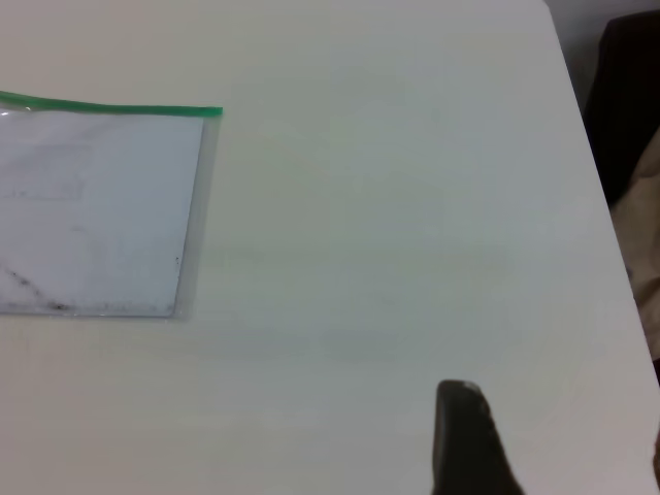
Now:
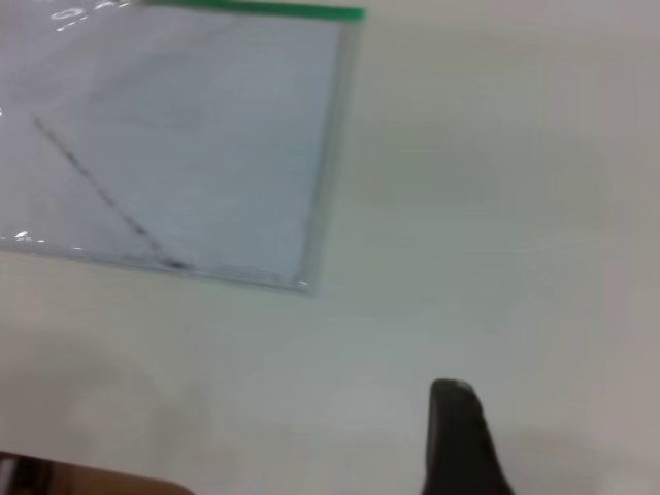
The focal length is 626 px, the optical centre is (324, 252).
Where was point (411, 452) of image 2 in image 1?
[279, 441]
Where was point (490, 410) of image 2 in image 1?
[343, 397]
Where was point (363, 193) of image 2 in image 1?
[227, 238]
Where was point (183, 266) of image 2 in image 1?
[64, 308]
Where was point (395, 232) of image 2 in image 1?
[255, 266]
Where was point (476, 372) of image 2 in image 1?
[329, 368]
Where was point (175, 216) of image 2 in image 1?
[58, 267]
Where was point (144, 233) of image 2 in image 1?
[28, 283]
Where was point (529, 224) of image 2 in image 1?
[361, 252]
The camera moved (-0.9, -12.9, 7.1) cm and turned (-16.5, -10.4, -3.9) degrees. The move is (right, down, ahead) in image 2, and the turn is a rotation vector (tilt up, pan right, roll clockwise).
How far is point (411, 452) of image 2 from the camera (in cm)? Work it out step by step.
Match in image 1: (279, 441)
Lens distortion: small
Corrected for the turn = (279, 441) rotated by (16.5, 10.4, 3.9) degrees = (387, 256)
Disparity in y = 256 - 452 = -196 px
Pixels from centre = 256 - 252 = 4 px
Depth = (focal length * move down - pixels from centre * move ahead) / disparity = (626 * (-12.9) - 4 * 7.1) / (-196) = (-8075.4 - 28.4) / (-196) = -8103.8 / (-196) = 41.3 cm
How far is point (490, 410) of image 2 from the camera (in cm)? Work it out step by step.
Match in image 1: (343, 397)
Lens distortion: small
Corrected for the turn = (343, 397) rotated by (16.5, 10.4, 3.9) degrees = (454, 220)
Disparity in y = 220 - 410 = -190 px
Pixels from centre = 220 - 252 = -32 px
Depth = (focal length * move down - pixels from centre * move ahead) / disparity = (626 * (-12.9) - (-32) * 7.1) / (-190) = (-8075.4 - (-227.2)) / (-190) = -7848.2 / (-190) = 41.3 cm
